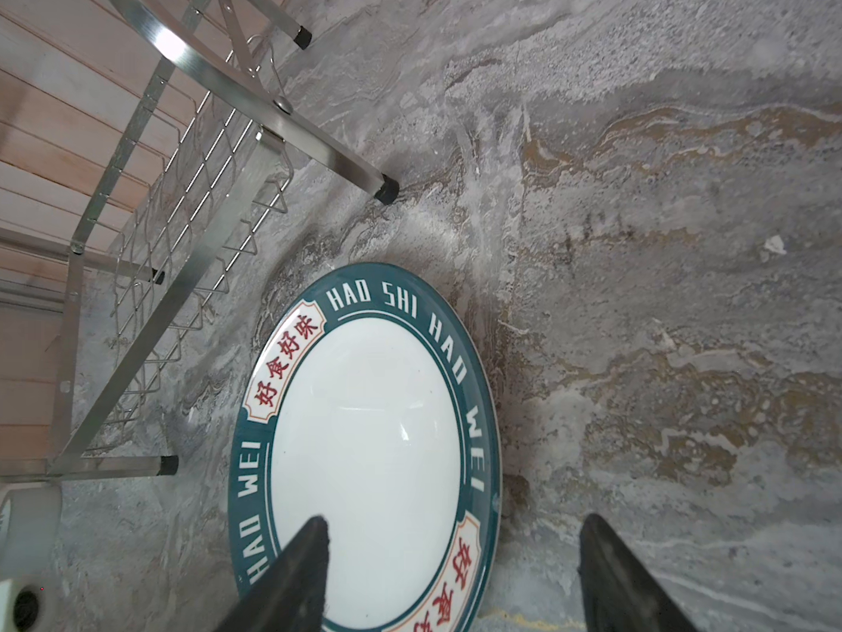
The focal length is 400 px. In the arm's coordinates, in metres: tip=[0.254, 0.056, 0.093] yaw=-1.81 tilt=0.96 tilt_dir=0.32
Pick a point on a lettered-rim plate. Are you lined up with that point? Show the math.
Lettered-rim plate: at (355, 292)
Going straight down, the gripper lands at: (573, 499)
Error right in the picture: about -0.116 m
Error up in the picture: about 0.100 m
Picture right, in the arm's axes = (cos(yaw), sin(yaw)) = (cos(-1.81), sin(-1.81)) = (-0.237, -0.972)
Picture up, in the arm's axes = (-sin(yaw), cos(yaw)) = (0.972, -0.237)
Move = error right * picture right + error up * picture up = -0.116 * (-0.237, -0.972) + 0.100 * (0.972, -0.237) = (0.125, 0.089) m
Goal = tip + move = (0.254, 0.056) + (0.125, 0.089) = (0.379, 0.145) m
Distance to move = sqrt(0.125^2 + 0.089^2) = 0.153 m
Lined up (within 0.02 m)? 0.153 >= 0.02, so no
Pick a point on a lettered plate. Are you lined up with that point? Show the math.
Lettered plate: at (367, 439)
Going straight down, the gripper lands at: (573, 499)
Error right in the picture: about -0.119 m
Error up in the picture: about 0.023 m
Picture right, in the arm's axes = (cos(yaw), sin(yaw)) = (cos(-1.81), sin(-1.81)) = (-0.237, -0.972)
Picture up, in the arm's axes = (-sin(yaw), cos(yaw)) = (0.972, -0.237)
Move = error right * picture right + error up * picture up = -0.119 * (-0.237, -0.972) + 0.023 * (0.972, -0.237) = (0.051, 0.110) m
Goal = tip + move = (0.254, 0.056) + (0.051, 0.110) = (0.305, 0.166) m
Distance to move = sqrt(0.051^2 + 0.110^2) = 0.121 m
Lined up (within 0.02 m)? 0.121 >= 0.02, so no
